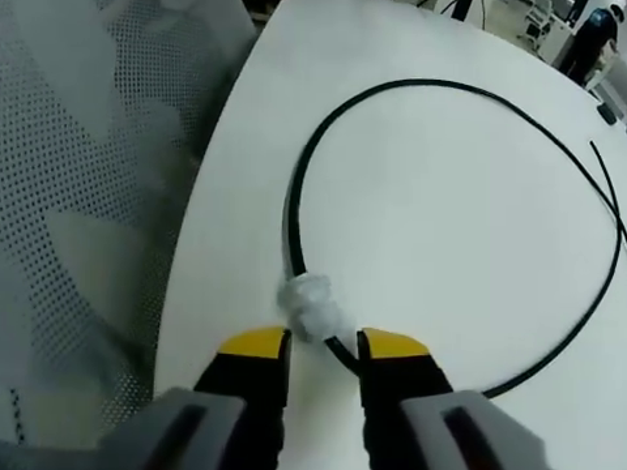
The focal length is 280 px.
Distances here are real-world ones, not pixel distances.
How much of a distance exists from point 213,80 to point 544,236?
0.316 m

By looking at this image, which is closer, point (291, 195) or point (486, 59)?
point (291, 195)

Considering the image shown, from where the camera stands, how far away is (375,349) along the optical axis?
9.4 centimetres

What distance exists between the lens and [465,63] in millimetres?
268

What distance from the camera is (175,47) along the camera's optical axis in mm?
160

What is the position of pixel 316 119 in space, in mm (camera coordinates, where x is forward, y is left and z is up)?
(191, -2, 85)

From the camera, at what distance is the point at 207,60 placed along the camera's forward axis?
0.638 ft

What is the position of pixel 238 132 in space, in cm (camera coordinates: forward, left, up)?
(18.0, 5.4, 7.1)

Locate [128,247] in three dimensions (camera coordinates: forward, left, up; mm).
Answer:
(142, 114, -10)

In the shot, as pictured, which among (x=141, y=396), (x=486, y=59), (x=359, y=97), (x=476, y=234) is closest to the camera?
(x=141, y=396)

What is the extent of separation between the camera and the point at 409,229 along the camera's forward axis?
0.160 meters

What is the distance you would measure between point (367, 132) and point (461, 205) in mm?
87

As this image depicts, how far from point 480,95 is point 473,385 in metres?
0.284

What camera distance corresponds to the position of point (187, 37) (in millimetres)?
167

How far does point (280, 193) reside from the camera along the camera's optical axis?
163mm

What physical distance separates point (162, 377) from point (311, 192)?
13.6 cm

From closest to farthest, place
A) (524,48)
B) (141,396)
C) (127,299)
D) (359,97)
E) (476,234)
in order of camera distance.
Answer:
(141,396) → (127,299) → (476,234) → (359,97) → (524,48)

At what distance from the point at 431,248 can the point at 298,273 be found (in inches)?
3.20

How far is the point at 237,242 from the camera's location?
0.485ft

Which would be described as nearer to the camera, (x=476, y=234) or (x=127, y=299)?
(x=127, y=299)

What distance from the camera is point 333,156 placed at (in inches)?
7.01

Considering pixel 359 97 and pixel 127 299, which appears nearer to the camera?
pixel 127 299

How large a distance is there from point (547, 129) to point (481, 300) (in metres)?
0.275
